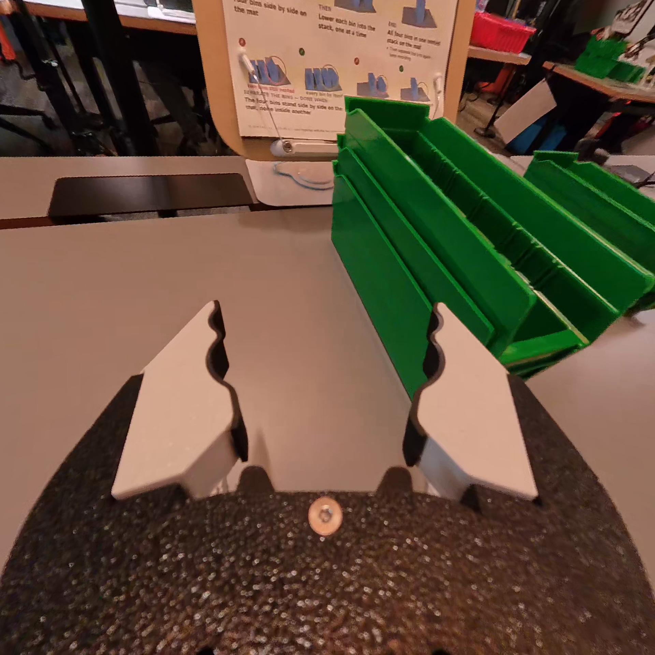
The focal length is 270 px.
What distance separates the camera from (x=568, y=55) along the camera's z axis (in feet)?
8.27

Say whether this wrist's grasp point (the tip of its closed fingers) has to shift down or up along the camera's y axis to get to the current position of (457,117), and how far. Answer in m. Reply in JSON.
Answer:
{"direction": "up", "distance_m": 2.579}

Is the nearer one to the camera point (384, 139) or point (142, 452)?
point (142, 452)

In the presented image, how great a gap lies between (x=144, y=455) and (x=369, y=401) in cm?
22.1

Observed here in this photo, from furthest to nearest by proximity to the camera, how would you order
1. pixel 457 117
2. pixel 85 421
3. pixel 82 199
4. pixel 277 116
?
pixel 457 117 > pixel 82 199 > pixel 277 116 > pixel 85 421

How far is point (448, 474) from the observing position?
64mm

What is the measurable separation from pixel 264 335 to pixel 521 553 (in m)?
0.27

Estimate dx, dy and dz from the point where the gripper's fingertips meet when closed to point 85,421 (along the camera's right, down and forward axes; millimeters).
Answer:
(-191, 89, 64)

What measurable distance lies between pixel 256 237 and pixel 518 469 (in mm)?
383

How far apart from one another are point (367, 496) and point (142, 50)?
1.79 metres

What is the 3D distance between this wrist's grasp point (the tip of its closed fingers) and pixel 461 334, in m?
0.07

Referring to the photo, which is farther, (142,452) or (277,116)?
(277,116)

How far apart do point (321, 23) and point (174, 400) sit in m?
0.42

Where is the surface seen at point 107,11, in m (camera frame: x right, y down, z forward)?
(-0.369, -0.531, 0.461)

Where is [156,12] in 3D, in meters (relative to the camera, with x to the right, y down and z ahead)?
(-0.658, -1.212, 1.059)

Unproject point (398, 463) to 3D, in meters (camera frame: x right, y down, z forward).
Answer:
(0.060, 0.116, 0.234)

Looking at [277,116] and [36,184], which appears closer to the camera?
[277,116]

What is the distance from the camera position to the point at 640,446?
0.918ft

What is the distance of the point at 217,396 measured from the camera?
78 millimetres

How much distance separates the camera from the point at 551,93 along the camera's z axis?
2.47 m

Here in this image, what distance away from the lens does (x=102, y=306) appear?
0.28 metres

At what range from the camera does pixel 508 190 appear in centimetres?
23.5

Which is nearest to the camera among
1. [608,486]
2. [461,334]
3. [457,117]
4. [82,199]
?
[461,334]

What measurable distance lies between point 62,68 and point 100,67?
0.28 m

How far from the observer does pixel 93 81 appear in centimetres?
130.0

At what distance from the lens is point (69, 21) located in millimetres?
1049

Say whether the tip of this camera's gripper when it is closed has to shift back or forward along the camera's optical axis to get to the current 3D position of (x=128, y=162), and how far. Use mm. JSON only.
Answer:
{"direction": "forward", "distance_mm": 290}
